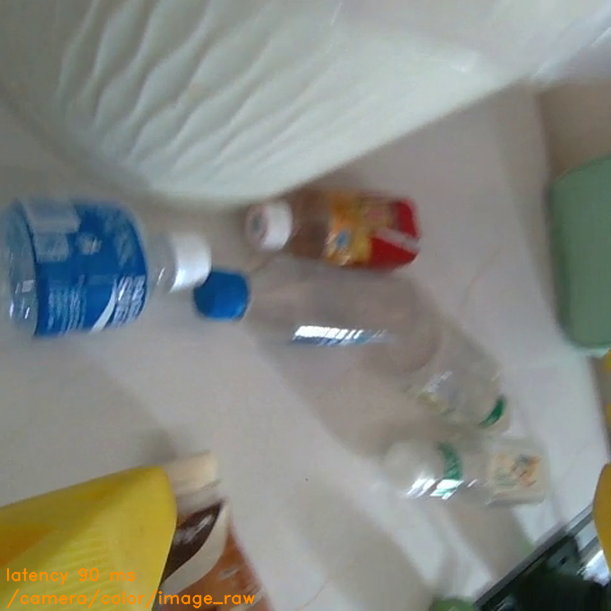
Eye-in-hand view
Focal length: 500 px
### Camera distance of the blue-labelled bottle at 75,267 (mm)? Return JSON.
{"estimate_mm": 215}

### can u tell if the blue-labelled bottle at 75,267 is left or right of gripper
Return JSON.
{"estimate": "left"}

